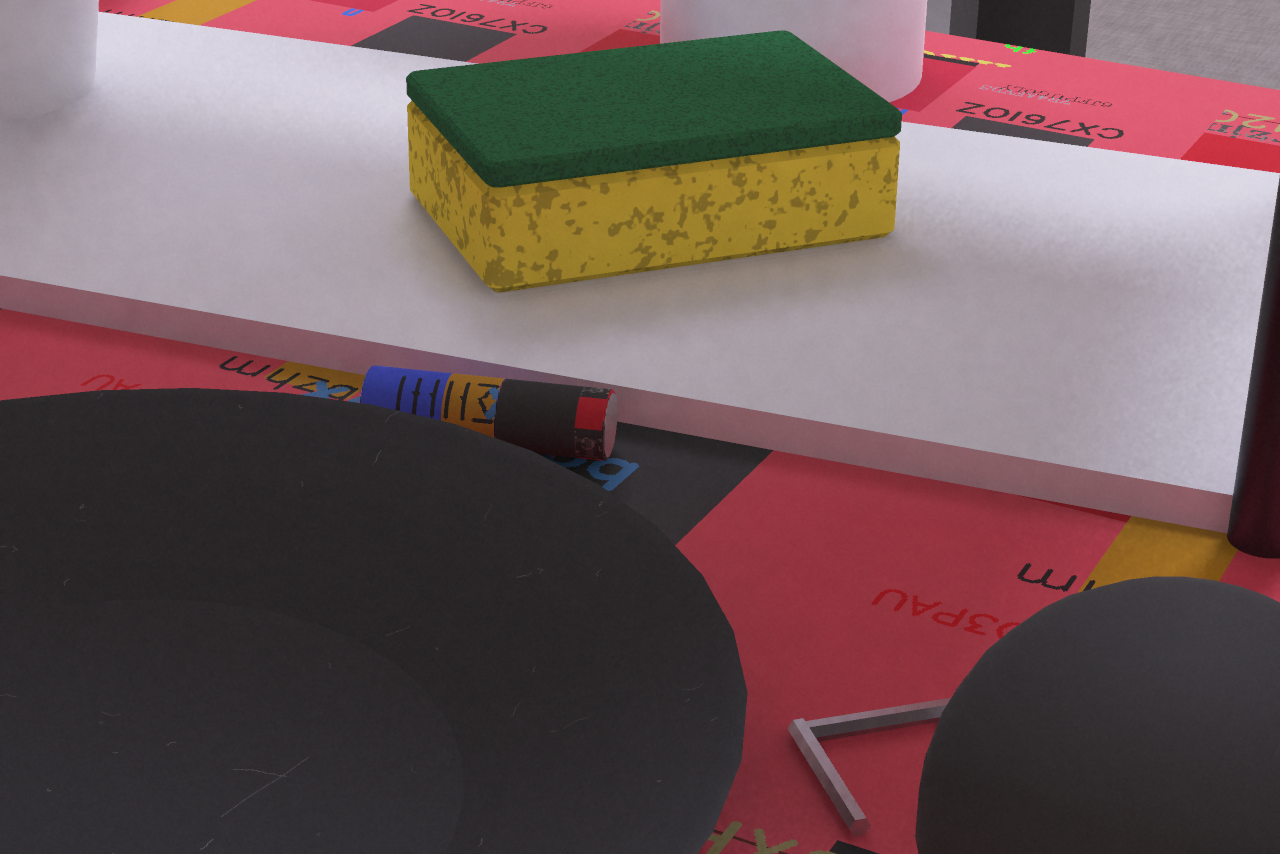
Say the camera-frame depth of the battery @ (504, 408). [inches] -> 18.4 inches
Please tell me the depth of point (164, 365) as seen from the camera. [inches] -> 20.1 inches
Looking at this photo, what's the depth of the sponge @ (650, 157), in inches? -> 20.6 inches
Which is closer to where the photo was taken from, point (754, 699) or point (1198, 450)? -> point (754, 699)
